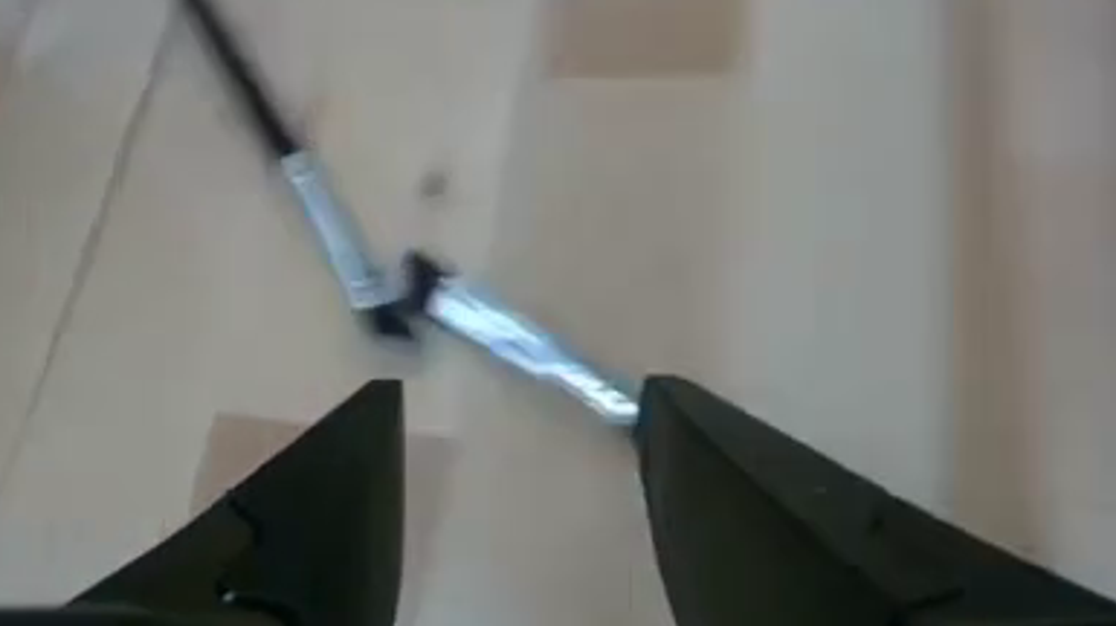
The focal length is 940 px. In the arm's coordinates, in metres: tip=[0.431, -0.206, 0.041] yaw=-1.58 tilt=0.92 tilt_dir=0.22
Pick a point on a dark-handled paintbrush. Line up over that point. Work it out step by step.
Dark-handled paintbrush: at (242, 62)
Going straight down, the gripper lands at: (596, 525)
Error right in the picture ≈ -0.070 m
Error up in the picture ≈ 0.107 m
Picture right, in the arm's axes = (cos(yaw), sin(yaw)) = (cos(-1.58), sin(-1.58)) = (-0.009, -1.000)
Picture up, in the arm's axes = (-sin(yaw), cos(yaw)) = (1.000, -0.009)
Move = error right * picture right + error up * picture up = -0.070 * (-0.009, -1.000) + 0.107 * (1.000, -0.009) = (0.108, 0.069) m
Goal = tip + move = (0.431, -0.206) + (0.108, 0.069) = (0.539, -0.137) m
Distance to move = sqrt(0.108^2 + 0.069^2) = 0.128 m
Lined up to begin with (within 0.02 m)? 0.128 >= 0.02, so no
